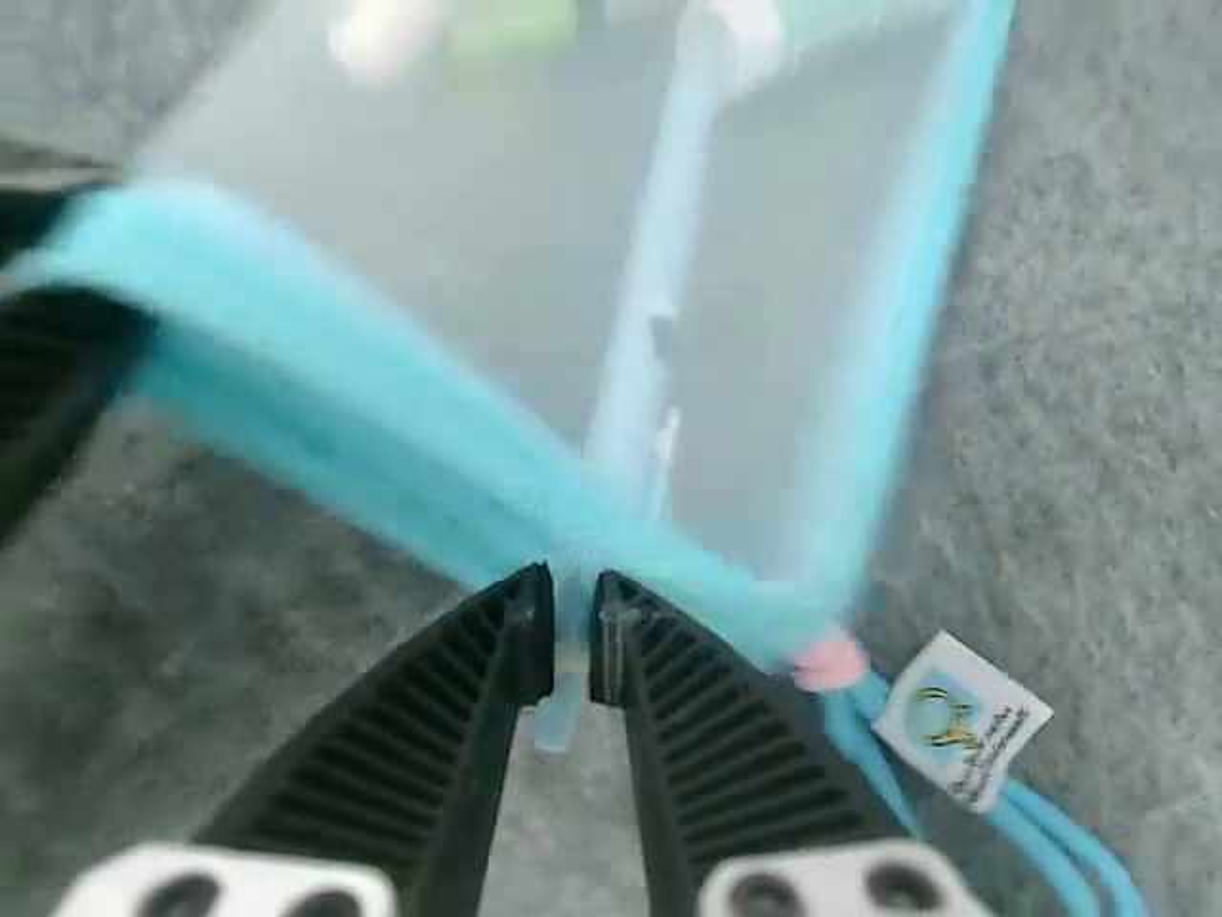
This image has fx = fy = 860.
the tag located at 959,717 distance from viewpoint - 19.7 cm.
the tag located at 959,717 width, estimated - 3.3 cm.
